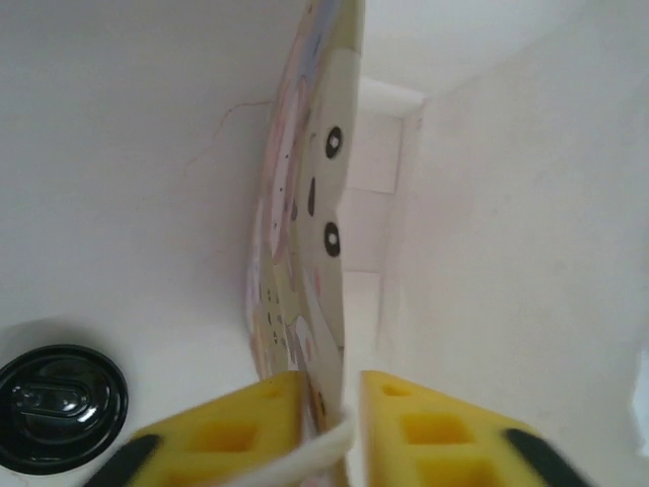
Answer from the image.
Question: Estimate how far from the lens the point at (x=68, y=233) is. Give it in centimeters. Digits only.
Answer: 29.3

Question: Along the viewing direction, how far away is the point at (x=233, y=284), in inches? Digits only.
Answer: 12.7

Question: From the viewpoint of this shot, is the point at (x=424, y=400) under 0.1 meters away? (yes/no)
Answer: yes

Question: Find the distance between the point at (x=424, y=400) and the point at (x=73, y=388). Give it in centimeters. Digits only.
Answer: 30.2

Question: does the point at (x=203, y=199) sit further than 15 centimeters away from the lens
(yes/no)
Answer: yes

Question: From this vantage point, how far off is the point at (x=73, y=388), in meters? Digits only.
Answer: 0.287

